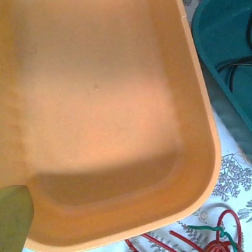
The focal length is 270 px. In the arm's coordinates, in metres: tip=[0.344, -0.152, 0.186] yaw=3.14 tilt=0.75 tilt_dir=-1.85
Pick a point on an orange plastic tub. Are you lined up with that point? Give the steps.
Orange plastic tub: pixel (89, 90)
Going straight down, the gripper lands at: (120, 181)
Gap right in the image ≈ -0.032 m
Gap up in the image ≈ 0.084 m
Image right, in the arm's axes = (cos(yaw), sin(yaw)) = (cos(3.14), sin(3.14)) = (-1.000, 0.002)
Image up, in the arm's axes = (-sin(yaw), cos(yaw)) = (-0.002, -1.000)
Move = gap right × image right + gap up × image up = -0.032 × (-1.000, 0.002) + 0.084 × (-0.002, -1.000) = (0.032, -0.084) m
New position = tip + move = (0.344, -0.152) + (0.032, -0.084) = (0.376, -0.236) m
Length of the move = √(0.032² + (-0.084)²) = 0.090 m
Lined up (within 0.02 m)? 0.090 ≥ 0.02, so no
